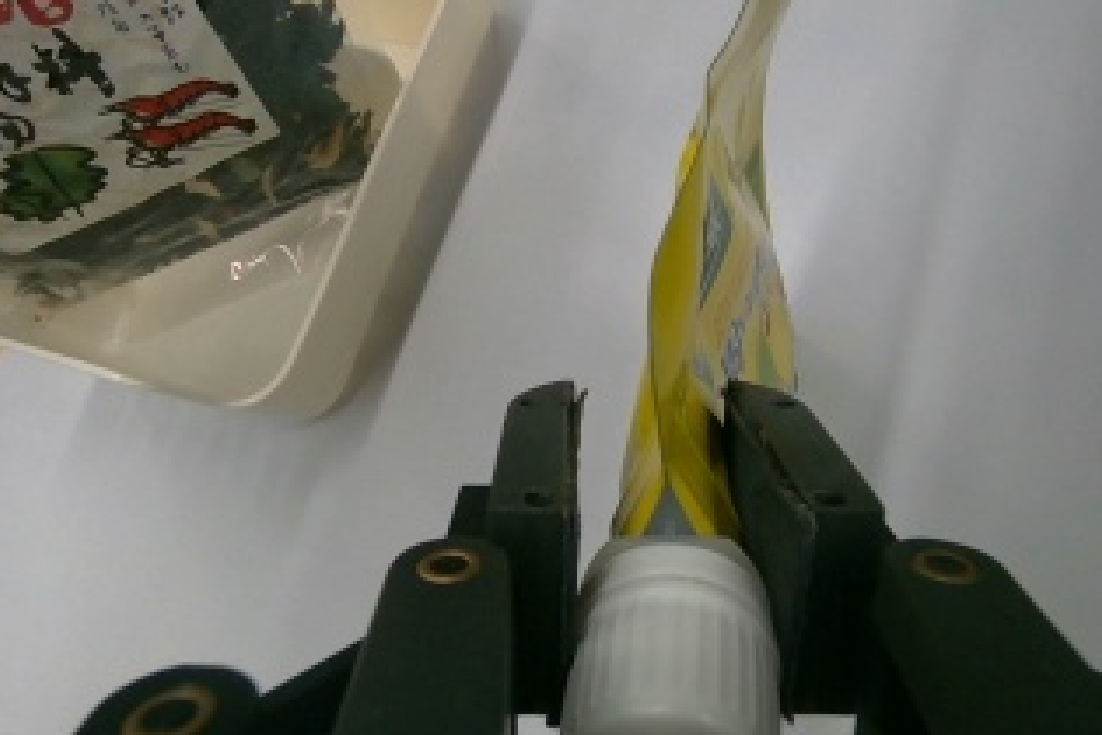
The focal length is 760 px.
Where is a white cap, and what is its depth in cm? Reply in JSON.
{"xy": [669, 719], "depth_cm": 6.9}
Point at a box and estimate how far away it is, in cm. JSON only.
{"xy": [239, 330], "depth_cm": 32.7}
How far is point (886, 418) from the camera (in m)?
0.261
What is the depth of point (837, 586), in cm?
7.6
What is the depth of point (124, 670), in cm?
30.2
